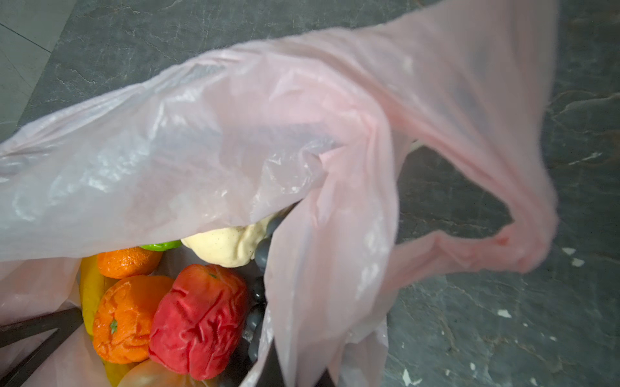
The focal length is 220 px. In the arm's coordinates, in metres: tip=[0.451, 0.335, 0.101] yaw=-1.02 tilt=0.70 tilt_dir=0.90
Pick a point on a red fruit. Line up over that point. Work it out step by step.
Red fruit: at (197, 328)
Where the gripper would land: (324, 278)
Error right in the picture ≈ -0.073 m
Error up in the picture ≈ -0.022 m
Picture right, in the arm's axes = (cos(yaw), sin(yaw)) = (cos(-1.02), sin(-1.02)) = (0.523, -0.852)
Picture up, in the arm's axes = (-sin(yaw), cos(yaw)) = (0.852, 0.523)
Move = error right · picture right + error up · picture up = -0.073 · (0.523, -0.852) + (-0.022) · (0.852, 0.523) = (-0.057, 0.051) m
Target = tip + move = (0.451, 0.335) + (-0.057, 0.051) = (0.394, 0.386) m
Length of the move = √((-0.057)² + 0.051²) = 0.076 m
Already lined up (within 0.02 m)? 0.076 ≥ 0.02, so no
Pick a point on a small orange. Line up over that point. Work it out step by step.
Small orange: at (121, 263)
Where the gripper would land: (324, 278)
Error right in the picture ≈ -0.172 m
Error up in the picture ≈ 0.011 m
Picture right, in the arm's axes = (cos(yaw), sin(yaw)) = (cos(-1.02), sin(-1.02)) = (0.523, -0.852)
Picture up, in the arm's axes = (-sin(yaw), cos(yaw)) = (0.852, 0.523)
Move = error right · picture right + error up · picture up = -0.172 · (0.523, -0.852) + 0.011 · (0.852, 0.523) = (-0.081, 0.152) m
Target = tip + move = (0.451, 0.335) + (-0.081, 0.152) = (0.370, 0.487) m
Length of the move = √((-0.081)² + 0.152²) = 0.172 m
Already lined up (within 0.02 m)? 0.172 ≥ 0.02, so no
